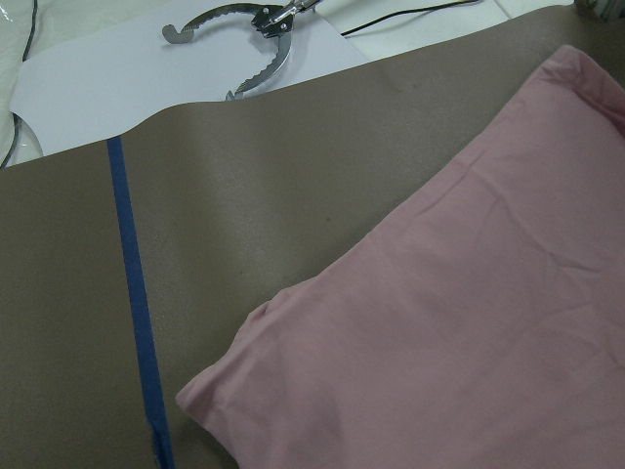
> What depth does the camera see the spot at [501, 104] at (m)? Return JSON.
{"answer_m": 0.314}
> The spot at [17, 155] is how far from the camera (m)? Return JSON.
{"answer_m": 0.454}
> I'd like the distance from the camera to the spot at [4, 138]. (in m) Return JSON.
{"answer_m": 0.466}
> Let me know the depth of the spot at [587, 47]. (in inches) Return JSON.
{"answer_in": 13.1}
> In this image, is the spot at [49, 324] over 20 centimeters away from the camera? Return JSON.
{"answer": true}
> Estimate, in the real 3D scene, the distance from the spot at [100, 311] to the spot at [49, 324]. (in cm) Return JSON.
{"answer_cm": 2.9}
